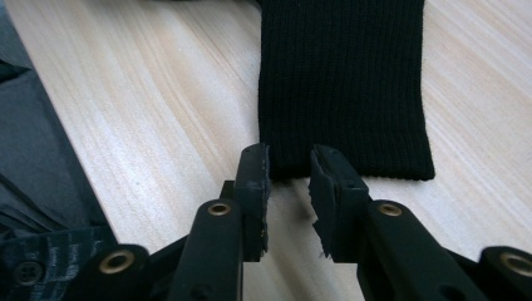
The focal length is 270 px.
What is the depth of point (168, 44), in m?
0.139
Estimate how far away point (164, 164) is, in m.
0.117
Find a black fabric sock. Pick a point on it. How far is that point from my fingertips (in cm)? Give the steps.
Where the fingertips would meet: at (287, 166), depth ≈ 11.2 cm
Black fabric sock: at (340, 78), depth ≈ 12.7 cm
Forward = object depth - fingertip depth = 12.7 - 11.2 = 1.5 cm
Right of the fingertips ≈ 2.6 cm
Down from the fingertips ≈ -4.0 cm
Straight-line distance = sqrt(forward^2 + right^2 + down^2) = sqrt(1.5^2 + 2.6^2 + (-4.0)^2) = 5.0 cm
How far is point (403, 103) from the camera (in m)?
0.127
